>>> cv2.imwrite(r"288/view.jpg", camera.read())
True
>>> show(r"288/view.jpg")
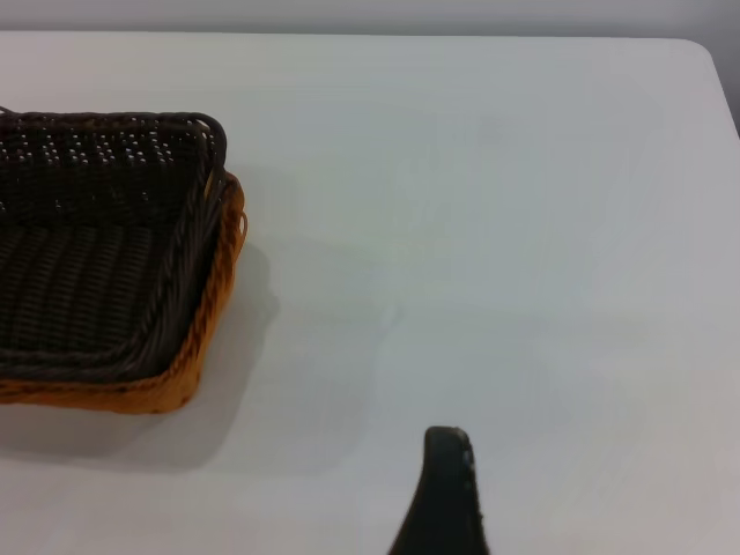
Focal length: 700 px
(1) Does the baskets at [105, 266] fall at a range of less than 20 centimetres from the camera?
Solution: no
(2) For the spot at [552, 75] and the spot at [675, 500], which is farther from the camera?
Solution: the spot at [552, 75]
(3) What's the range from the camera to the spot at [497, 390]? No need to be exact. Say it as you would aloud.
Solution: fifty-one centimetres
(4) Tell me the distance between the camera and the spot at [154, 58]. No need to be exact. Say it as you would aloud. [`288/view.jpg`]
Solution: seventy-one centimetres
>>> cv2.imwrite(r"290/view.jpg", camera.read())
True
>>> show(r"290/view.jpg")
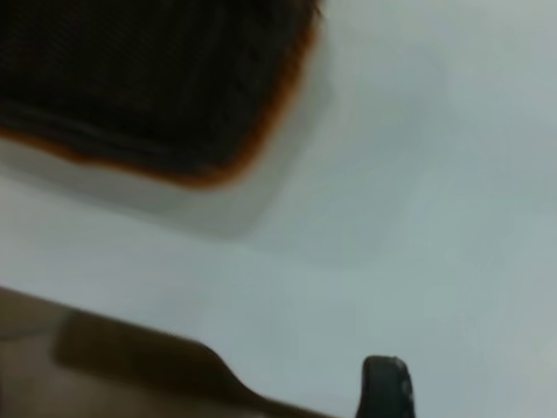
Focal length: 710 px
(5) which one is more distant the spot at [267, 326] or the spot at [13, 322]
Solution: the spot at [13, 322]
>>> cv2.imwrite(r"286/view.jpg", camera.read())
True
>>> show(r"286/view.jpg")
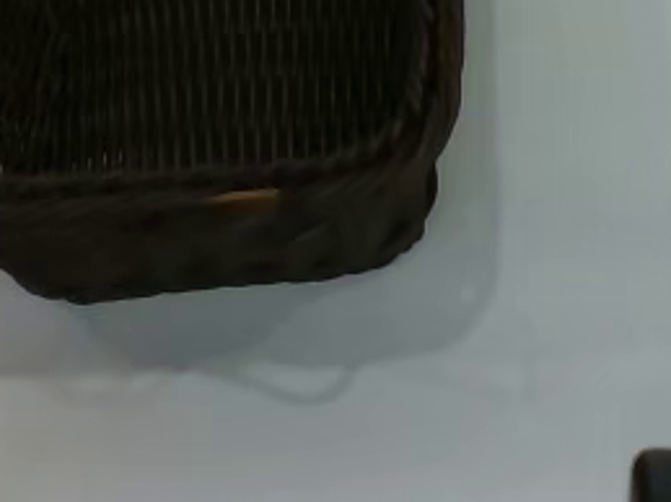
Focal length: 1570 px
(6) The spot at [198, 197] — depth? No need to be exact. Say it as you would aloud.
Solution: forty-four centimetres
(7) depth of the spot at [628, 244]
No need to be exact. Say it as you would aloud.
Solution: fifty-three centimetres
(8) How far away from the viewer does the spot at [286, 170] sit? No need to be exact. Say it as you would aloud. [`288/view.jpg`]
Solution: sixty-three centimetres
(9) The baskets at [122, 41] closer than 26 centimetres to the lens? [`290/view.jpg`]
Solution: no
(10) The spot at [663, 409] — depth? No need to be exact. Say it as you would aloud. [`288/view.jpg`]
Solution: fifty centimetres
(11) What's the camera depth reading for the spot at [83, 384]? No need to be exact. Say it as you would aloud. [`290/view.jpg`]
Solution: one hundred thirty-two centimetres
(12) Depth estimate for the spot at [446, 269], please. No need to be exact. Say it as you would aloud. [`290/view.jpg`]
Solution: fifty-one centimetres
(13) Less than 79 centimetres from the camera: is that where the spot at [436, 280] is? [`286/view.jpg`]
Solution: yes
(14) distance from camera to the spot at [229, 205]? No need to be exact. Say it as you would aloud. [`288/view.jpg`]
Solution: fifty centimetres
